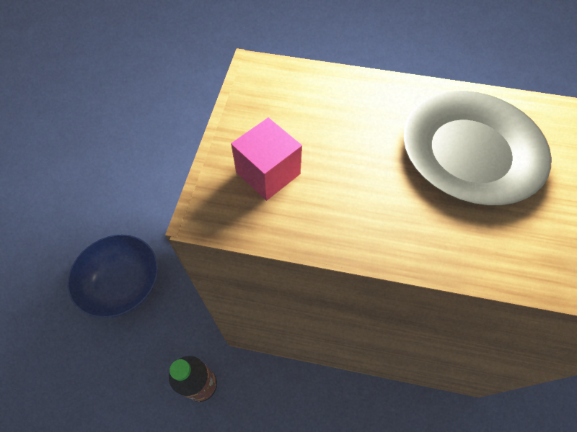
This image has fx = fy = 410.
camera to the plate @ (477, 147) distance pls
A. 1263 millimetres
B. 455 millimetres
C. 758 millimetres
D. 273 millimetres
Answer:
B
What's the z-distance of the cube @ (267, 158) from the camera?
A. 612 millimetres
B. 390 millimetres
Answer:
B
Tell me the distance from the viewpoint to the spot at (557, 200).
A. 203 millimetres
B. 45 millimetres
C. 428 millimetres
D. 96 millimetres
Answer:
C
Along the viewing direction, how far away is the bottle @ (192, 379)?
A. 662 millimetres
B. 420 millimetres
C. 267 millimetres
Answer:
A
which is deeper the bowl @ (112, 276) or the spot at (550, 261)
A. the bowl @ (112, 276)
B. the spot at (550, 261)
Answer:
A
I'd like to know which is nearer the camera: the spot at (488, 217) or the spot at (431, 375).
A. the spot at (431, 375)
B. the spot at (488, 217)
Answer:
B
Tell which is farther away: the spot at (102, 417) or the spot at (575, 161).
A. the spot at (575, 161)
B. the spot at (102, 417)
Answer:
B
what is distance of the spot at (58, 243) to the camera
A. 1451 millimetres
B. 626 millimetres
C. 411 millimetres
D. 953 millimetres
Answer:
D
